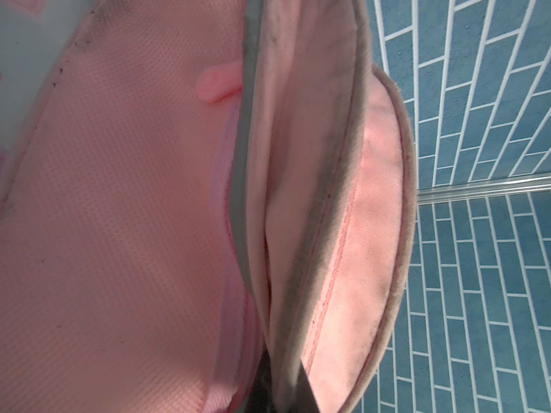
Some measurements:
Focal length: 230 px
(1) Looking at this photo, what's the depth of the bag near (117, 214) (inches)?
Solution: Roughly 3.9in.
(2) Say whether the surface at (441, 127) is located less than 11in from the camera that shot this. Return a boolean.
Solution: False
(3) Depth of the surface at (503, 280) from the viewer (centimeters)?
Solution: Close to 55.2cm.
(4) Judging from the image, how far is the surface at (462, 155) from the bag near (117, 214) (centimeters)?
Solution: About 69.3cm, straight-line.
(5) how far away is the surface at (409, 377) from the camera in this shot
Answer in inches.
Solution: Its depth is about 22.3in.
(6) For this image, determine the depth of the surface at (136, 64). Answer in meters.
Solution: The camera is 0.114m from the surface at (136, 64).
